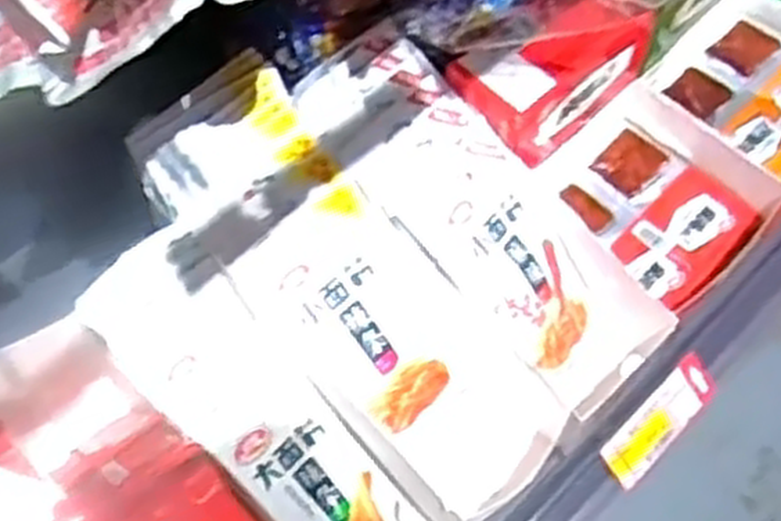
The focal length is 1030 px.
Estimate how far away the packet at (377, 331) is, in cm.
65.9
